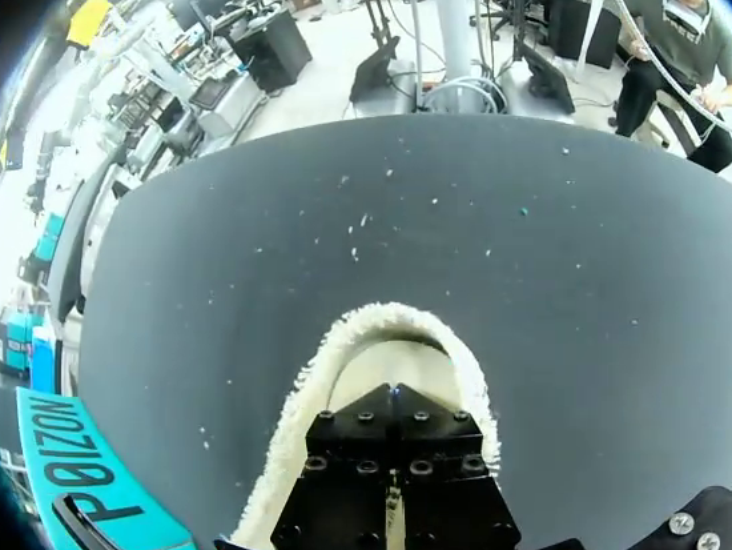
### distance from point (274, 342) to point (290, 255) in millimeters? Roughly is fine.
56

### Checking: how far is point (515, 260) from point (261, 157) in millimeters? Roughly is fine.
221

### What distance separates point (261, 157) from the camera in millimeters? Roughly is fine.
228

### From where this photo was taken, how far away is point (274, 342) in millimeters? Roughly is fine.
160

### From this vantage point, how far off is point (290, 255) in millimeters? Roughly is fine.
177

